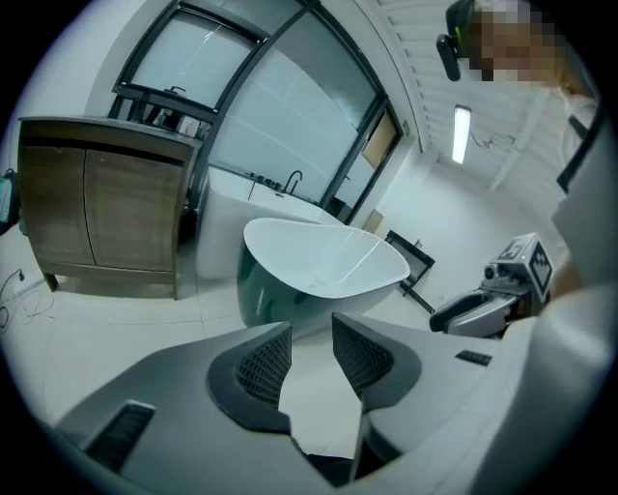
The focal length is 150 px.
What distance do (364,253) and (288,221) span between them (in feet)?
2.542

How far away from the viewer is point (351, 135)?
1633mm

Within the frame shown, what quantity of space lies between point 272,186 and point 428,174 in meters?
3.032

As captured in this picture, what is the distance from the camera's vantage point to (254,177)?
1299 millimetres

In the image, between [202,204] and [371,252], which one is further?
[371,252]

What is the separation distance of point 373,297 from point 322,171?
1.632 m

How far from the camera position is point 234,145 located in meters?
1.057

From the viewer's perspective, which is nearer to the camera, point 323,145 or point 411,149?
point 323,145

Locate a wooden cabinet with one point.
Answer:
(98, 213)

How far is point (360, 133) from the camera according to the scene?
5.464ft

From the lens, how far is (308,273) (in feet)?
3.730

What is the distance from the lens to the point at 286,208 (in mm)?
1538

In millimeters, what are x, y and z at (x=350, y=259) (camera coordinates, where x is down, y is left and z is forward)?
(115, -355, 1260)

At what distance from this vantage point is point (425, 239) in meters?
2.436

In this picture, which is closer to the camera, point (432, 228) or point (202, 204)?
point (202, 204)

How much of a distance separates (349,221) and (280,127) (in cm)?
197.2

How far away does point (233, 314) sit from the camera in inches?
27.95

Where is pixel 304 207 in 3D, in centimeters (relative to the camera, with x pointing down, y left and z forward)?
(-46.2, 6.0, 169.1)
